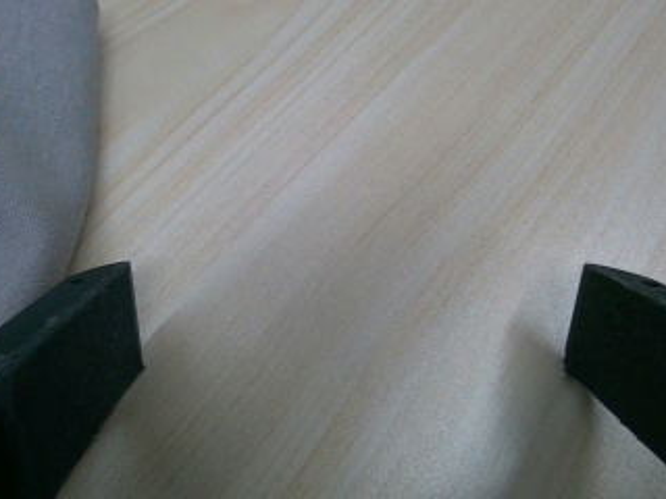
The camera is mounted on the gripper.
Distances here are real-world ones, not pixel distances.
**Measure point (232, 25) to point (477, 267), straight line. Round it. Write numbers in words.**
Eleven centimetres

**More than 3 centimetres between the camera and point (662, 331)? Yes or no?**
Yes

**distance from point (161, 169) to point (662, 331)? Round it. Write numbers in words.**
Eleven centimetres

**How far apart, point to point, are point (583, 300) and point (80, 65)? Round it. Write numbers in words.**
Thirteen centimetres

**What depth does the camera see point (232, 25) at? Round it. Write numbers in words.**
Fifteen centimetres

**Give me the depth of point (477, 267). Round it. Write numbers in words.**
Eleven centimetres

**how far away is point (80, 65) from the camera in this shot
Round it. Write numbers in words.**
Twelve centimetres

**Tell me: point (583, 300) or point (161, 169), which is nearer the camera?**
Point (583, 300)

